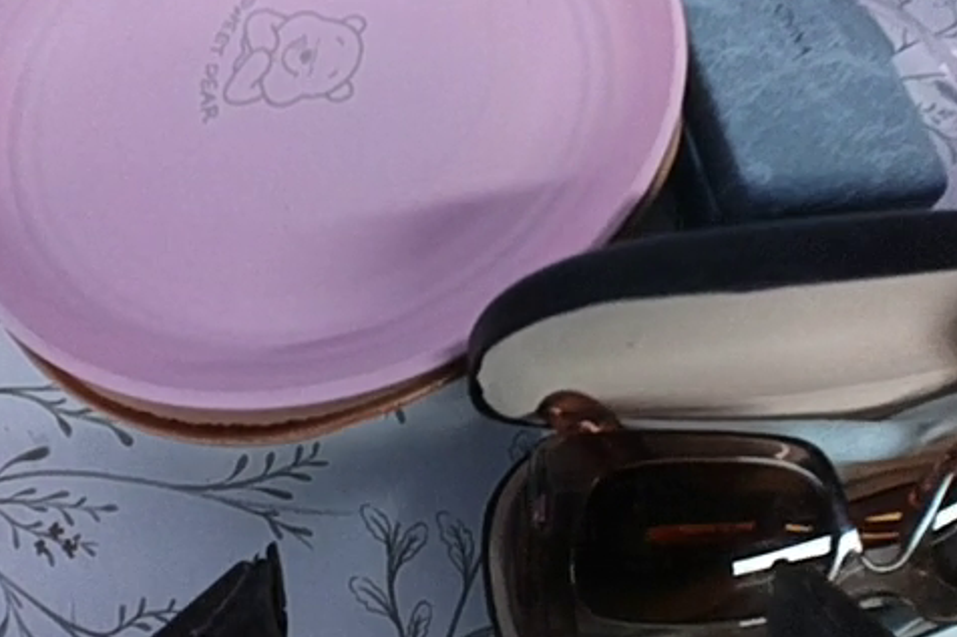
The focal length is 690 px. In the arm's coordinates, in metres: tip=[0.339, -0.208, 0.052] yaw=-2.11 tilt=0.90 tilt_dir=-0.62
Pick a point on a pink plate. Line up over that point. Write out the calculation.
Pink plate: pixel (336, 65)
Going straight down, the gripper lands at: (501, 592)
Offset right in the picture ≈ -0.046 m
Offset up in the picture ≈ 0.127 m
Picture right, in the arm's axes = (cos(yaw), sin(yaw)) = (cos(-2.11), sin(-2.11)) = (-0.513, -0.858)
Picture up, in the arm's axes = (-sin(yaw), cos(yaw)) = (0.858, -0.513)
Move = offset right × picture right + offset up × picture up = -0.046 × (-0.513, -0.858) + 0.127 × (0.858, -0.513) = (0.133, -0.026) m
Goal = tip + move = (0.339, -0.208) + (0.133, -0.026) = (0.472, -0.234) m
Distance to move = √(0.133² + (-0.026)²) = 0.136 m
Already lined up (within 0.02 m)? 0.136 ≥ 0.02, so no
